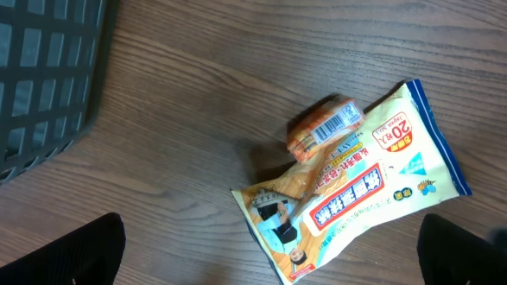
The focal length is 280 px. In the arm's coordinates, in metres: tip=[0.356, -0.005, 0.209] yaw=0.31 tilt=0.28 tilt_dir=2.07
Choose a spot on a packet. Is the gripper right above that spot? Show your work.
Packet: pixel (375, 171)
Spot straight below the gripper: (277, 126)
Offset right in the image: about 0.099 m
Offset up in the image: about -0.039 m
Image right, in the arm's axes = (cos(yaw), sin(yaw)) = (cos(0.31), sin(0.31)) = (0.952, 0.305)
Image up, in the arm's axes = (-sin(yaw), cos(yaw)) = (-0.305, 0.952)
Move = offset right * image right + offset up * image up = 0.099 * (0.952, 0.305) + (-0.039) * (-0.305, 0.952) = (0.106, -0.007) m
New position = tip + move = (0.356, -0.005) + (0.106, -0.007) = (0.462, -0.012) m
Length of the move = sqrt(0.106^2 + (-0.007)^2) = 0.106 m
Lined up (within 0.02 m)? 0.106 >= 0.02, so no
